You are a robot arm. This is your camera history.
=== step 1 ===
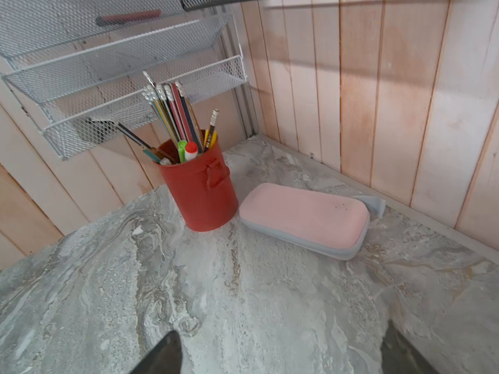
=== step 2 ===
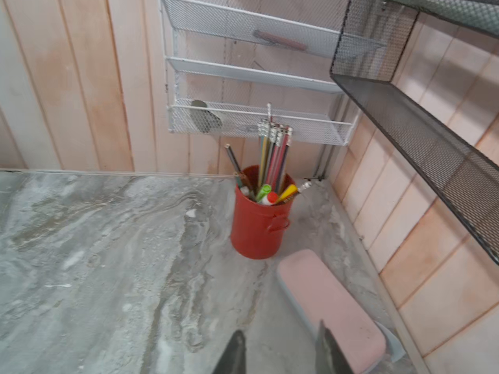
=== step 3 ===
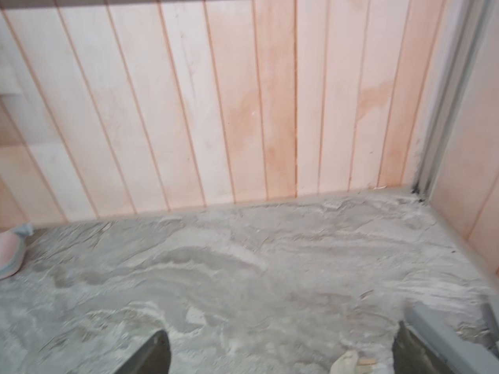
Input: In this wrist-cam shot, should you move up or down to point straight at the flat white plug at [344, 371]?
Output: Down from the camera's view.
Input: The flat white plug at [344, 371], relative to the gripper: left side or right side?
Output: I'm going with right.
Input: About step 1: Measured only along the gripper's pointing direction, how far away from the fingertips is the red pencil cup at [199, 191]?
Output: The red pencil cup at [199, 191]: 0.269m.
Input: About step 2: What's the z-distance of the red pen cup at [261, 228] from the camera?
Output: Its depth is about 0.397m.
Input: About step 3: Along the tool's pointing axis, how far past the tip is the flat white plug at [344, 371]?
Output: Around 0.117m to go.
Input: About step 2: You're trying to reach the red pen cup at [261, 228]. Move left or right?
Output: left
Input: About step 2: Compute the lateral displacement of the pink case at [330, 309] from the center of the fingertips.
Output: Something like 0.061m to the right.
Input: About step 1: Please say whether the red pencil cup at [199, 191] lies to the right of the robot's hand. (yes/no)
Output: No
